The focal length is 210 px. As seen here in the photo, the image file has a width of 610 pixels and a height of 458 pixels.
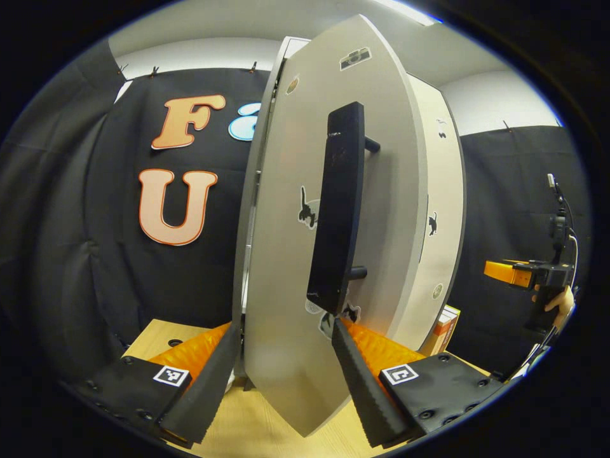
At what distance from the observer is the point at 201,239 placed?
66.5 centimetres

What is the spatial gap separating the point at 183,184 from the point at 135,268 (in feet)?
1.458

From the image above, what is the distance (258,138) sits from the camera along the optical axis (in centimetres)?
29.2

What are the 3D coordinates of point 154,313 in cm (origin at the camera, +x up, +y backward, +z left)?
(-42.1, -63.3, 64.2)

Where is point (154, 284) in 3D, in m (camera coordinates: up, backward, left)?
(-0.253, -0.624, 0.599)

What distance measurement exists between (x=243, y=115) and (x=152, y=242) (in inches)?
26.65

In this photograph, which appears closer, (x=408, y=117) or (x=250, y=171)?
(x=408, y=117)

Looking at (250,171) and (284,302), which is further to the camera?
(250,171)

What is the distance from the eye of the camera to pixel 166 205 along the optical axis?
2.001 ft

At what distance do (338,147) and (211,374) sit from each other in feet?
0.552

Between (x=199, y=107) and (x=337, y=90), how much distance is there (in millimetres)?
767

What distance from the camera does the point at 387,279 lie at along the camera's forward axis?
12.4 cm

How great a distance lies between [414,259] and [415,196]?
0.044m

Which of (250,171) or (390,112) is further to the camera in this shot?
(250,171)

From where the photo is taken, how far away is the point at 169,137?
1.928ft

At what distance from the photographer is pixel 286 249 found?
0.226m

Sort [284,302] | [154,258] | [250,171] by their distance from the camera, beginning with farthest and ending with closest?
[154,258] → [250,171] → [284,302]

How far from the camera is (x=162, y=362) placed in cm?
6.4

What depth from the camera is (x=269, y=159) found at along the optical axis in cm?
28.2

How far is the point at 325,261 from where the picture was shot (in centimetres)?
13.1

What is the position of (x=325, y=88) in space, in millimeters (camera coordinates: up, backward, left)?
(189, -187, -29)

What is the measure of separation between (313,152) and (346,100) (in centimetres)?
7.4

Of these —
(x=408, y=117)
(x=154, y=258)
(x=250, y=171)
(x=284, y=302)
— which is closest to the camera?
(x=408, y=117)
